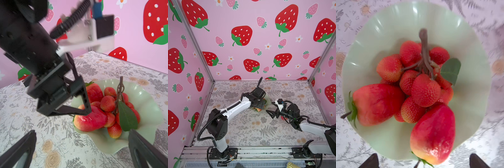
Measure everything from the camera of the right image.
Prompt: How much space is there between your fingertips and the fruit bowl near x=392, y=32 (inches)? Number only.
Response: 6.9

